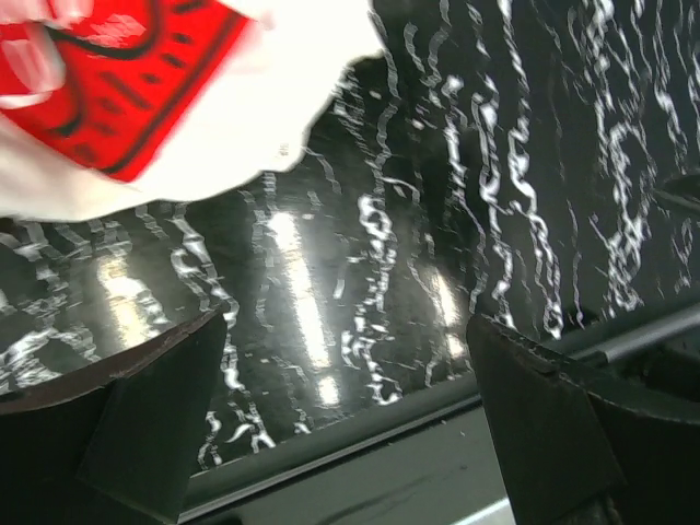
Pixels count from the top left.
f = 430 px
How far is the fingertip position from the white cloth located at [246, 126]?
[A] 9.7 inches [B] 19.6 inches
[A] 9.7 inches
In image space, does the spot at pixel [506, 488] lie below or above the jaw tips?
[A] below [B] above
[A] below
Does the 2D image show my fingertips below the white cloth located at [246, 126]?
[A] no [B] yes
[B] yes
